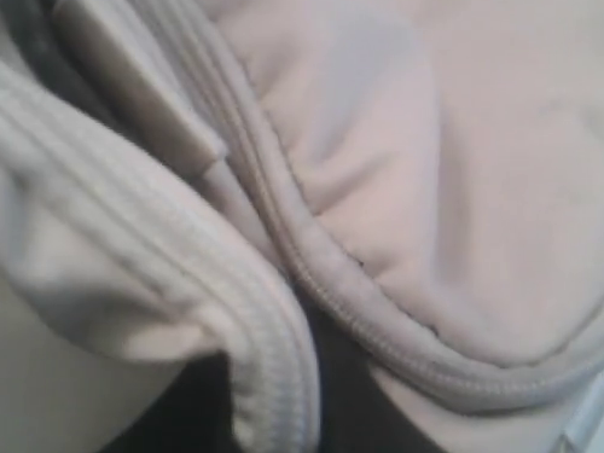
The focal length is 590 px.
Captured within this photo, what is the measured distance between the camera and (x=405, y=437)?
7.1 cm

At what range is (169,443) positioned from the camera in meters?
0.070

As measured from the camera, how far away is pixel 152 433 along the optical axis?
0.233 ft

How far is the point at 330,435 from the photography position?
0.075 m

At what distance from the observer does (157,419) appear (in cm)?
7.2

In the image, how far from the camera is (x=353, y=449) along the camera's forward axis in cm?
7.2

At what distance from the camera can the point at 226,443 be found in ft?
0.237
